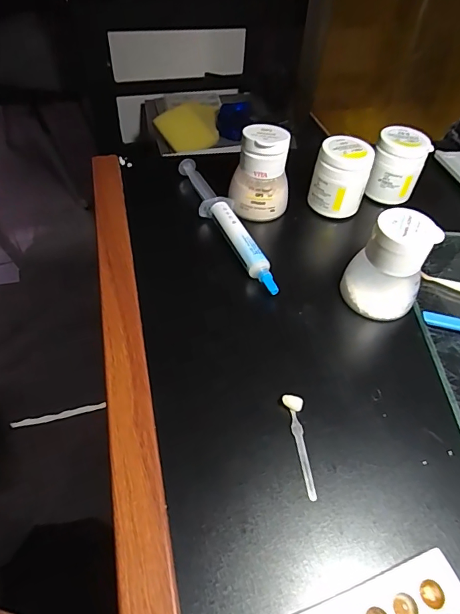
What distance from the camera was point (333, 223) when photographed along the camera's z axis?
36.5 centimetres

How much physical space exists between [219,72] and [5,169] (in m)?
1.268

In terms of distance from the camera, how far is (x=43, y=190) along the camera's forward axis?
1.683 meters

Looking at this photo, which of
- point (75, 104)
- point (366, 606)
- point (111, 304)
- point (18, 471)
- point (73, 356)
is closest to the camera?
point (366, 606)

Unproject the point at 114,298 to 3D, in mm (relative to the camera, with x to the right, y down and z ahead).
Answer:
(-77, -6, 286)

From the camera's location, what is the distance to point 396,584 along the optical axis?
18.1cm

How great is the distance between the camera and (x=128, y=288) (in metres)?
0.291

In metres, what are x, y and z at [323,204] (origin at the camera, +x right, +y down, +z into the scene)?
(0.078, -0.085, 0.355)

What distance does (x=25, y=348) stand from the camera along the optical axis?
4.074 feet

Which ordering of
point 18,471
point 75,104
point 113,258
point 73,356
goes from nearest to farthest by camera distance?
point 113,258 < point 18,471 < point 73,356 < point 75,104

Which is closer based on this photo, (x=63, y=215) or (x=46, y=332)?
(x=46, y=332)

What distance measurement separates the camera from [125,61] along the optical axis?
0.918 metres

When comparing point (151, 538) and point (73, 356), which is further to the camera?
point (73, 356)

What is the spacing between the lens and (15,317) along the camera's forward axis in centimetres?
132.3

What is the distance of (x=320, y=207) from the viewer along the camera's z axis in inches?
14.12

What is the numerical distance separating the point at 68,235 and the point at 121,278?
1382 millimetres

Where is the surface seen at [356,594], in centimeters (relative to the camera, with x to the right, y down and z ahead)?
(5.2, 12.0, 17.8)

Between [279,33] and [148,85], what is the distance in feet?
1.009

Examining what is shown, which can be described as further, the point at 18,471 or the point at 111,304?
the point at 18,471

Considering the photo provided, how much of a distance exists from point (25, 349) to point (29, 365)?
6.7 centimetres

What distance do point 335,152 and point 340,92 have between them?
70.2 centimetres

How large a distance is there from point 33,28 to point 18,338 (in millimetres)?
853

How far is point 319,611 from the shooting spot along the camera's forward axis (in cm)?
17.2
